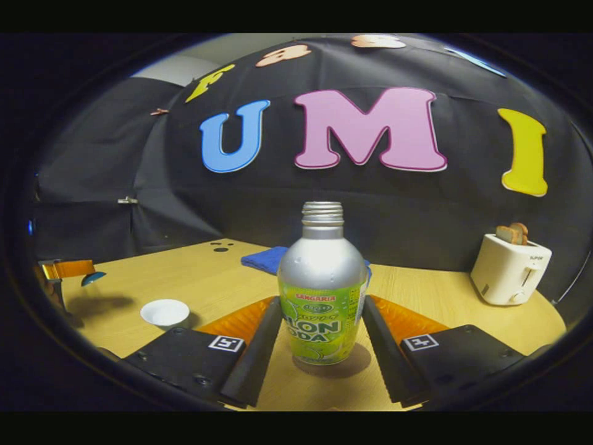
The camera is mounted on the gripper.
how wide would u say the bottle seen at (322, 274) is
Report lengths in centimetres. Answer in JSON. -> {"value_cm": 5.6}
